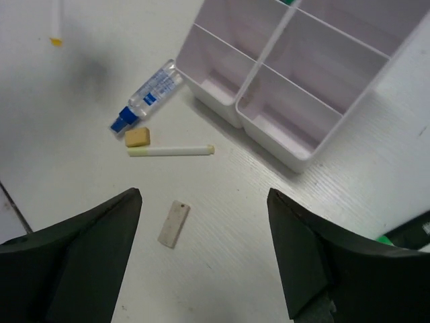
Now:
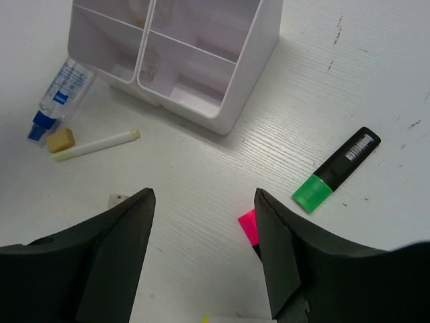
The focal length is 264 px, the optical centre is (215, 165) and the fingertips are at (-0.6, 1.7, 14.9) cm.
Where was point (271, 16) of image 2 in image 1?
[384, 76]
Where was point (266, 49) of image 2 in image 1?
[362, 102]
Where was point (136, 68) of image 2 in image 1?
[238, 94]
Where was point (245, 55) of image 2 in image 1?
[353, 109]
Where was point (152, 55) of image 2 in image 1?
[254, 85]
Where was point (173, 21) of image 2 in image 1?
[281, 57]
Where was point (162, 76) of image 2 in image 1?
[254, 104]
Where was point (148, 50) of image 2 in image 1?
[254, 80]
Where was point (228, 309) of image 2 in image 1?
out of view
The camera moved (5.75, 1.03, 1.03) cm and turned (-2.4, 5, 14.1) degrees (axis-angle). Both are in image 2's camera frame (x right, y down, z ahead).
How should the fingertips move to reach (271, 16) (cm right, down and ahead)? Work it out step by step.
Same point in image 1: (384, 76)
Lens distortion: small
Corrected for the turn = (384, 76) rotated by (2.4, -5, -14.1) degrees = (329, 33)
Disparity in x = 329 − 271 = 58 px
Pixels from centre = 329 − 215 = 114 px
Depth = (focal length × move right − pixels from centre × move ahead) / disparity = (264 × 5.75 − 114 × 1.03) / 58 = (1518 − 117.42) / 58 = 1400.58 / 58 = 24.1 cm
Right of the camera = (x − centre x) × depth / focal length = (271 − 215) × 24.1 / 264 = 5.1 cm
Down from the camera = (y − centre y) × depth / focal length = (16 − 165) × 24.1 / 264 = -13.6 cm
Offset = (right, down, depth) − fingertips = (5.1, -13.6, 24.1) − (-0.6, 1.7, 14.9) = (5.7, -15.3, 9.2) cm
If I closed now, would that point be between the fingertips? no
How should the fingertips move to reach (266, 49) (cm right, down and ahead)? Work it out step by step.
Same point in image 1: (362, 102)
Lens distortion: small
Corrected for the turn = (362, 102) rotated by (2.4, -5, -14.1) degrees = (315, 63)
Disparity in x = 315 − 266 = 49 px
Pixels from centre = 315 − 215 = 100 px
Depth = (focal length × move right − pixels from centre × move ahead) / disparity = (264 × 5.75 − 100 × 1.03) / 49 = (1518 − 103) / 49 = 1415 / 49 = 28.9 cm
Right of the camera = (x − centre x) × depth / focal length = (266 − 215) × 28.9 / 264 = 5.6 cm
Down from the camera = (y − centre y) × depth / focal length = (49 − 165) × 28.9 / 264 = -12.7 cm
Offset = (right, down, depth) − fingertips = (5.6, -12.7, 28.9) − (-0.6, 1.7, 14.9) = (6.2, -14.4, 14.0) cm
If I closed now, would that point be between the fingertips? no
